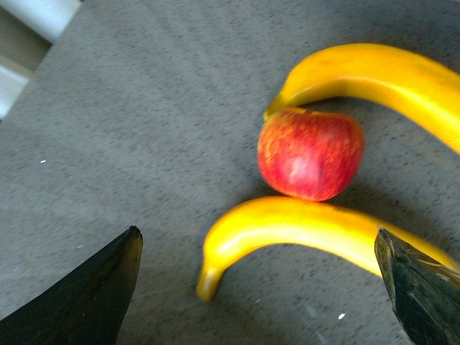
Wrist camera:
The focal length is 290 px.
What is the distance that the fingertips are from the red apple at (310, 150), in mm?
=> 99
